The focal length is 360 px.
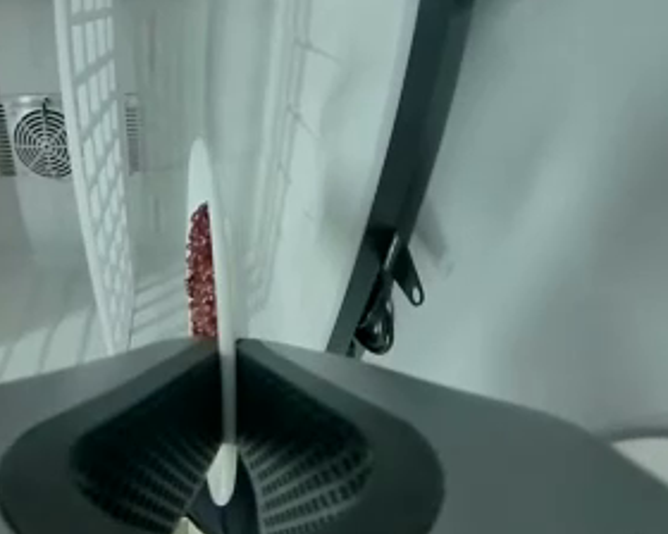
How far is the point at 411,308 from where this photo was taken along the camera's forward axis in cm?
29.7

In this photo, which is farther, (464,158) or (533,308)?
(464,158)

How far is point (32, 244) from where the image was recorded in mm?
362

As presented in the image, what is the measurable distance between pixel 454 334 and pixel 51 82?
1.379 ft

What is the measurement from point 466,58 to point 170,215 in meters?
0.36

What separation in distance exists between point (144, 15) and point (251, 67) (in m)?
0.12

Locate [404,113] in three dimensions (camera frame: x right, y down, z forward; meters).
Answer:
(0.042, -0.082, 0.190)

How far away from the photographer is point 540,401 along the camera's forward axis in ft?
0.64

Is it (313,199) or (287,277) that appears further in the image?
(287,277)

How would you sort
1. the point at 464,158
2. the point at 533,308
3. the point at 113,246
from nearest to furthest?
the point at 533,308, the point at 464,158, the point at 113,246

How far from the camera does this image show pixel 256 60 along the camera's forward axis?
1.044 feet

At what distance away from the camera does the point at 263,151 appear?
0.39 metres

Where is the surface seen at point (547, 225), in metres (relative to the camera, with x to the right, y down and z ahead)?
(0.107, -0.016, 0.176)

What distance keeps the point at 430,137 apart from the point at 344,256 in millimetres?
97

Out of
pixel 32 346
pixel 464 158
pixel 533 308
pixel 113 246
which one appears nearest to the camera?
pixel 533 308

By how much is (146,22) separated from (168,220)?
0.775 feet

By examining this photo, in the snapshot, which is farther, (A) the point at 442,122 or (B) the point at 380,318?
(B) the point at 380,318

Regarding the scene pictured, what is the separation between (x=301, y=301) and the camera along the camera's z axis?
1.092 ft

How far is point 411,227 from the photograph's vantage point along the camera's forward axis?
274 mm

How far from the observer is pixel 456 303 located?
0.815 ft

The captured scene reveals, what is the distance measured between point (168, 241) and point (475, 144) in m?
0.37

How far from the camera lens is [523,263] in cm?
19.5

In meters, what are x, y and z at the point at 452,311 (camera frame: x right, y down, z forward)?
(0.080, 0.031, 0.254)
